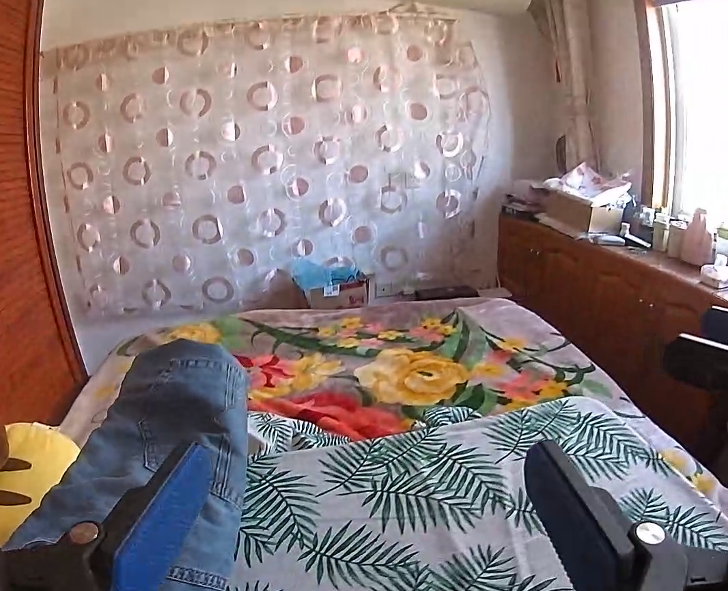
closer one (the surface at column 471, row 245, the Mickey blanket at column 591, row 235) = not in view
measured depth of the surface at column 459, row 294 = 6.8 feet
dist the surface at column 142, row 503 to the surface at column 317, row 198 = 6.4 feet
